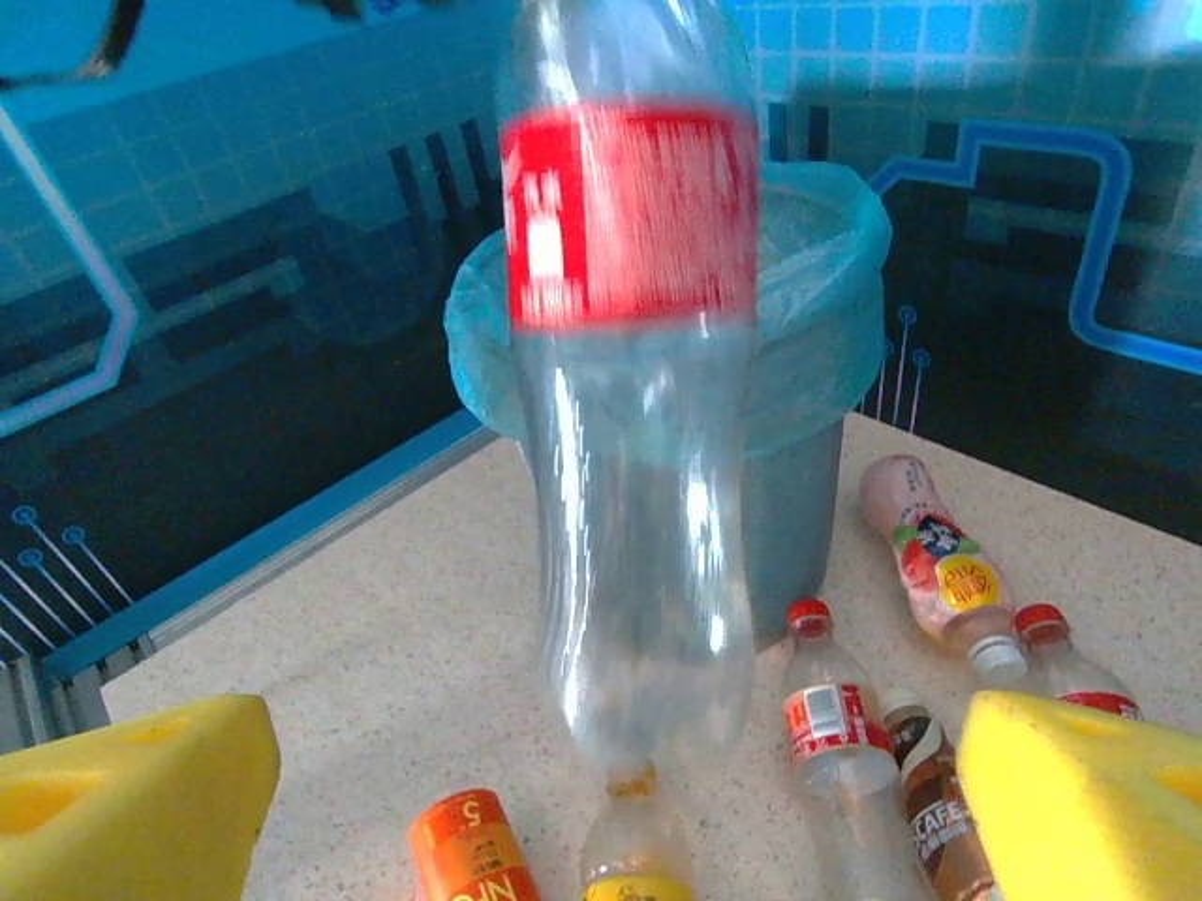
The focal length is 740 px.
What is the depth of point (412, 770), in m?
0.525
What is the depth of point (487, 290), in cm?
48.3
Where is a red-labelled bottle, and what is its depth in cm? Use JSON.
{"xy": [1062, 674], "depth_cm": 45.5}
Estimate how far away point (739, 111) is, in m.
0.168
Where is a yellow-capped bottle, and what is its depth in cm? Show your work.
Location: (635, 845)
Endpoints: (590, 831), (682, 831)
Size in pixels = 682 - 590 = 92 px
Real size ≈ 5.4 cm
Depth = focal length * real size / size in pixels = 740 * 5.4 / 92 = 43.4 cm
